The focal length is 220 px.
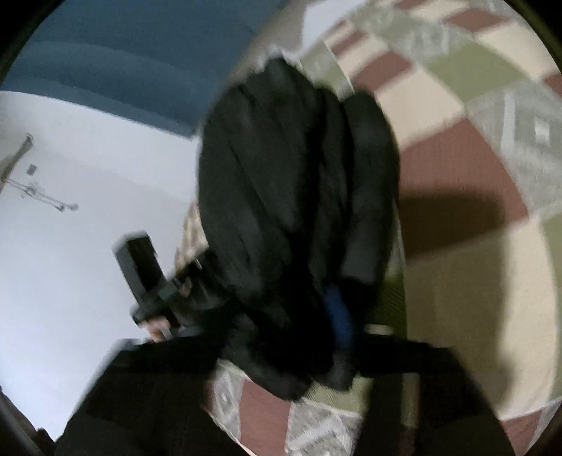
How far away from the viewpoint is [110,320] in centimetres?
94.5

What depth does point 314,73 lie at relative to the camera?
1.247 ft

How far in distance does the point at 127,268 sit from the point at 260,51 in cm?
78.3

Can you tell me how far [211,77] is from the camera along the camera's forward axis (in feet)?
1.903

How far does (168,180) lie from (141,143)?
1.057ft

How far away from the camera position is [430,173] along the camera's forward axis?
15.1cm

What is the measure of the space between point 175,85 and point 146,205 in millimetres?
889

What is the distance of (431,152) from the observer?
151mm

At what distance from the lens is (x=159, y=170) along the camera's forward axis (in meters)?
1.115

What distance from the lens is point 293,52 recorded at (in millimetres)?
563

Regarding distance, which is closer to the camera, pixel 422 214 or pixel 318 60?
pixel 422 214

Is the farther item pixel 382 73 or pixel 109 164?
pixel 109 164

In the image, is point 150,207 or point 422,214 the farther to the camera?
point 150,207

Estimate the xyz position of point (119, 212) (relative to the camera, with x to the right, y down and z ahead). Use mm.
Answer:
(-1063, -139, 1110)

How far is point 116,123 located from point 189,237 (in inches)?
29.98

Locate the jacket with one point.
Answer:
(288, 182)

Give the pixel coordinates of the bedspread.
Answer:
[456, 280]

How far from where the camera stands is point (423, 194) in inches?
6.06

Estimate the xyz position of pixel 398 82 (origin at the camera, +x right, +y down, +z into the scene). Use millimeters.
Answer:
(141, -184, 187)
